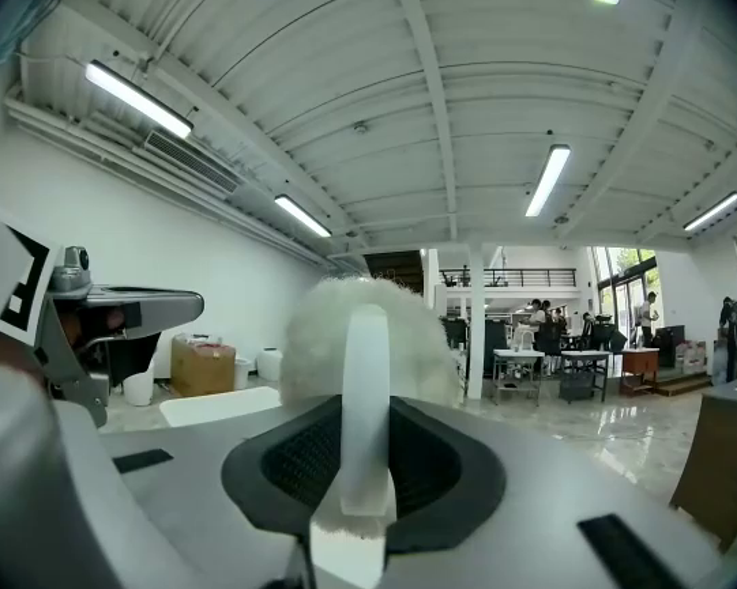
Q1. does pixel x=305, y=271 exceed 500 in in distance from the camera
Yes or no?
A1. no

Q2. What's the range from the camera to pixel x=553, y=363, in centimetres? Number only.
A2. 277

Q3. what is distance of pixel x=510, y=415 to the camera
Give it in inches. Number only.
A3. 82

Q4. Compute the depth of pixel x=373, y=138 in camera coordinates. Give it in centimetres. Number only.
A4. 174

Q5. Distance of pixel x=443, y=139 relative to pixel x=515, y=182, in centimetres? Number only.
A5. 123

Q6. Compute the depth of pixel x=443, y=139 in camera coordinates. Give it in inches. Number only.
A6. 60

